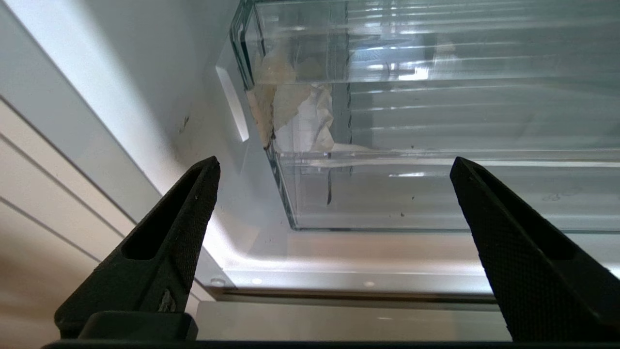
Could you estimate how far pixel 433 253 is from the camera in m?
0.202

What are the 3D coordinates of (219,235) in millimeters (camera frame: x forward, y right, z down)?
(187, -55, 37)

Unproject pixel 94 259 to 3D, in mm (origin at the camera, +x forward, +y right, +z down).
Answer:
(249, -174, 68)

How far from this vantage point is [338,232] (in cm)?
21.2

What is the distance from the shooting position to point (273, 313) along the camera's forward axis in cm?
22.6

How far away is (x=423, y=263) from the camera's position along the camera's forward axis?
0.656ft

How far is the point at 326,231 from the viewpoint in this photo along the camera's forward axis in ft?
0.698

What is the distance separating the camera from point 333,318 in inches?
8.75

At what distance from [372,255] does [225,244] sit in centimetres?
9.4

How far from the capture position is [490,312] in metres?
0.218

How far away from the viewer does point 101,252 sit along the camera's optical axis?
0.769 feet

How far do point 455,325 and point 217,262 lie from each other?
16.9cm

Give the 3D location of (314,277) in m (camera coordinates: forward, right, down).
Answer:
(0.213, 0.002, 0.071)

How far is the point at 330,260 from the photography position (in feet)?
0.671
